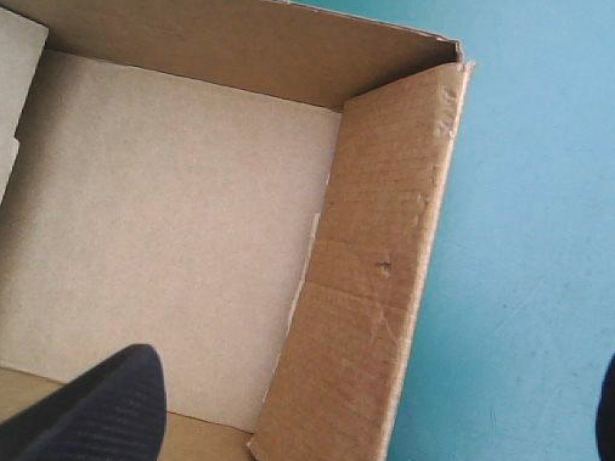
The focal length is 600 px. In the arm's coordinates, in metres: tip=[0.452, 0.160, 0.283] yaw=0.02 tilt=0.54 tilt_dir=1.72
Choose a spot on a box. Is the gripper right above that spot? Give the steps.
Box: at (223, 200)
Spot straight below the gripper: (396, 369)
Gap right in the picture: about -0.098 m
Gap up in the picture: about 0.082 m
Picture right, in the arm's axes = (cos(yaw), sin(yaw)) = (cos(0.02), sin(0.02)) = (1.000, 0.020)
Picture up, in the arm's axes = (-sin(yaw), cos(yaw)) = (-0.020, 1.000)
Move = gap right * picture right + gap up * picture up = -0.098 * (1.000, 0.020) + 0.082 * (-0.020, 1.000) = (-0.100, 0.080) m
Target = tip + move = (0.452, 0.160) + (-0.100, 0.080) = (0.352, 0.240) m
Length of the move = sqrt((-0.100)^2 + 0.080^2) = 0.128 m
Lined up (within 0.02 m)? 0.128 >= 0.02, so no
